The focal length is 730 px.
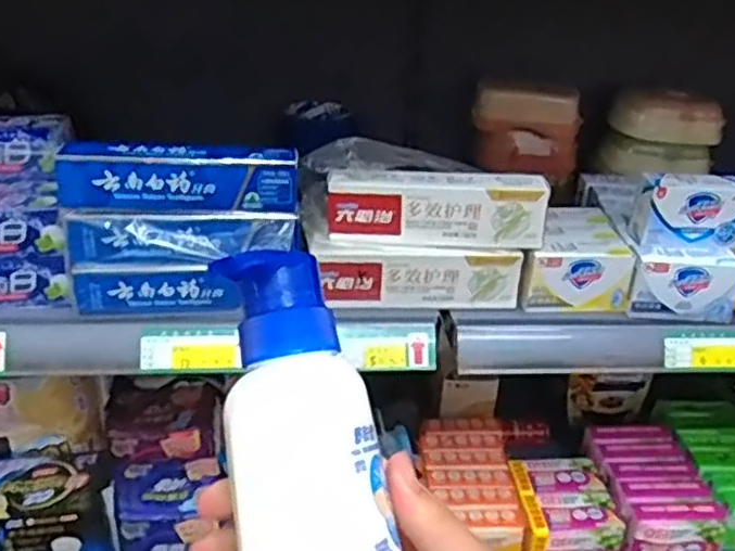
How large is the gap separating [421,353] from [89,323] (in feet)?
0.947

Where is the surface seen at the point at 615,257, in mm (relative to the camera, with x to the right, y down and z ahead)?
(227, -16, 655)

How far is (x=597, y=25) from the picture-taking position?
100.2 centimetres

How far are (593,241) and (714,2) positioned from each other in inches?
14.41

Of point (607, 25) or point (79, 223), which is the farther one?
point (607, 25)

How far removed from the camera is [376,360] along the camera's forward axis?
0.648 m

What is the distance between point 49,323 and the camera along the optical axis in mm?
638

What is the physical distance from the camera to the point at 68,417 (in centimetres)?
81.9

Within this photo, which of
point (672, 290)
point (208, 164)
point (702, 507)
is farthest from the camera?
point (702, 507)

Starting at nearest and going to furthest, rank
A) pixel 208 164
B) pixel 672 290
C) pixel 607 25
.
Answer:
pixel 208 164
pixel 672 290
pixel 607 25

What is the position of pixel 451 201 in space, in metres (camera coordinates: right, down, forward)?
(0.073, -0.065, 0.633)

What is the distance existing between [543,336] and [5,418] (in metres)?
0.575

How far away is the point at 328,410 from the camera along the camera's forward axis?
0.251m

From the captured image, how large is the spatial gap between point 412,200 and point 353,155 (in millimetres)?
64

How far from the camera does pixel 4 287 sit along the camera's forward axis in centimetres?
64.0

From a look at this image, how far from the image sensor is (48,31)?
801 millimetres

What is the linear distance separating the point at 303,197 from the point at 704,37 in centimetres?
56.9

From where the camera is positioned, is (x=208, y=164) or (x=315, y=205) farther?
(x=315, y=205)

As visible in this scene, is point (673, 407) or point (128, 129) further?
point (673, 407)

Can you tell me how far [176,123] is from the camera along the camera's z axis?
0.886m

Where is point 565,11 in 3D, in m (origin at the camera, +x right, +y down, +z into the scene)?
(0.279, -0.373, 1.012)

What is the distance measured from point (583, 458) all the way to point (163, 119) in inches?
26.56

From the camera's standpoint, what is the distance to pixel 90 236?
615 mm
